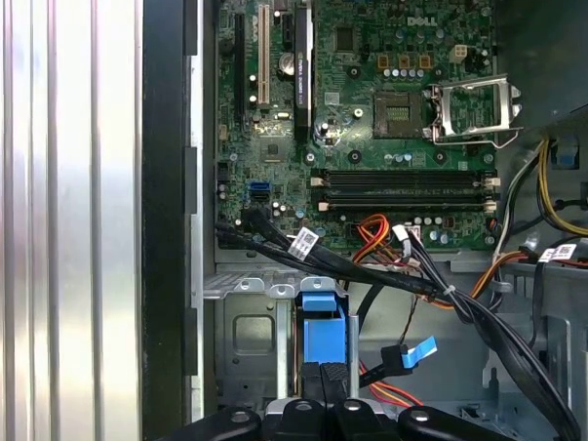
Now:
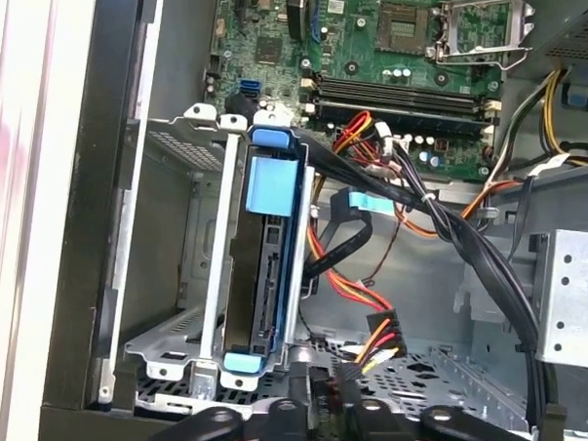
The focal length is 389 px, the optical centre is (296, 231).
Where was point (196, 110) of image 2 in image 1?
[244, 284]
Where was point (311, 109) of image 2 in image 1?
[324, 208]
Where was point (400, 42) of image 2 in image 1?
[397, 127]
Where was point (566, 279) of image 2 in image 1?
out of view
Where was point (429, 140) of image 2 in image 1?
[437, 220]
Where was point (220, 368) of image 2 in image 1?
out of view
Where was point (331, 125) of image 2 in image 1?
[343, 217]
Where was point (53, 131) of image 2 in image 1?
[67, 247]
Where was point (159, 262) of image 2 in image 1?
hidden
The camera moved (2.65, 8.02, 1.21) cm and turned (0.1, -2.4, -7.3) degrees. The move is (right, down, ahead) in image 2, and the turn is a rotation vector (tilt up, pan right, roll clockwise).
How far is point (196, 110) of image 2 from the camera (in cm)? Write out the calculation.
Same point in image 1: (244, 284)
Lens distortion: small
With the camera's turn undone = (244, 284) rotated by (-0.1, 2.4, 7.3) degrees = (254, 278)
Parallax in y = 278 − 110 = 168 px
Pixels from centre = 278 − 231 = 47 px
Depth = (focal length × move down − pixels from centre × move ahead) ÷ parallax = (389 × 8.02 − 47 × 1.21) ÷ 168 = (3119.78 − 56.87) ÷ 168 = 3062.91 ÷ 168 = 18.2 cm
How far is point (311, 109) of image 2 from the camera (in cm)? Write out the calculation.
Same point in image 1: (324, 208)
Lens distortion: small
With the camera's turn undone = (324, 208) rotated by (-0.1, 2.4, 7.3) degrees = (343, 213)
Parallax in y = 213 − 109 = 104 px
Pixels from centre = 213 − 231 = -18 px
Depth = (focal length × move down − pixels from centre × move ahead) ÷ parallax = (389 × 8.02 − (-18) × 1.21) ÷ 104 = (3119.78 − (-21.78)) ÷ 104 = 3141.56 ÷ 104 = 30.2 cm
